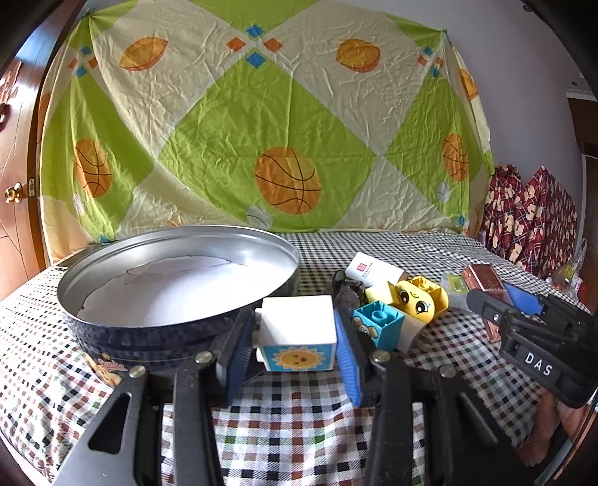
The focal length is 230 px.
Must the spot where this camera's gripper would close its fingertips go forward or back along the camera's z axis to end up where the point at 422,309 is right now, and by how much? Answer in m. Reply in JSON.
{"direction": "forward", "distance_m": 0.076}

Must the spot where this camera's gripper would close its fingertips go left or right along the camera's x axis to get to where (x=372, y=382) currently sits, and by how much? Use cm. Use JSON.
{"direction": "right", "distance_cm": 2.8}

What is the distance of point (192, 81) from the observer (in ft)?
1.21

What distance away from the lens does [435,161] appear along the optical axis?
541 mm

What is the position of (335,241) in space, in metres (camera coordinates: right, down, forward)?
(0.098, -0.033, 0.510)

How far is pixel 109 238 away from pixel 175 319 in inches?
17.35

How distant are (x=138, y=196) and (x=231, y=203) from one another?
24.0cm

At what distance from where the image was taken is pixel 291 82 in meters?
0.42

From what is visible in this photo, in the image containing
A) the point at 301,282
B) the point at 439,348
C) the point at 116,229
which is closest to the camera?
the point at 439,348

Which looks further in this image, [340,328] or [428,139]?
[428,139]

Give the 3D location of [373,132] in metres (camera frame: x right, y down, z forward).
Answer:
(0.203, -0.309, 0.490)

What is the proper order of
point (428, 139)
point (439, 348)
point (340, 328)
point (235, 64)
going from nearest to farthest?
point (340, 328) → point (439, 348) → point (235, 64) → point (428, 139)

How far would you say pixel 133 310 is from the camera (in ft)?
0.69

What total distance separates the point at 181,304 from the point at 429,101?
784 mm

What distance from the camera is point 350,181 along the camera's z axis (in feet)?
1.72

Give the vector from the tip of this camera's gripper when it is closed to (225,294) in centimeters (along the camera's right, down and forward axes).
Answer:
(-7.9, 1.1, 13.2)

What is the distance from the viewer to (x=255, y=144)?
17.94 inches

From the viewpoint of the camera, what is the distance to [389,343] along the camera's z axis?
16.5cm

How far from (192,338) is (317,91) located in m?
0.55

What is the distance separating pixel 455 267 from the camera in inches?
14.79

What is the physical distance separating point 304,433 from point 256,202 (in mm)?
473

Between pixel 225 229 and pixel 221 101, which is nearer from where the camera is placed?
pixel 225 229

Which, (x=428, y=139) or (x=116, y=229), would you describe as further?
(x=428, y=139)

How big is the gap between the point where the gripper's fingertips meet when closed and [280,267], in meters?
0.16

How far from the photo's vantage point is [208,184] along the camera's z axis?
0.48 meters

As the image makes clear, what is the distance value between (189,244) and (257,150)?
262 millimetres

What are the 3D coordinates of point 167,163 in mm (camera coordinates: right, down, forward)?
(-287, -213, 439)
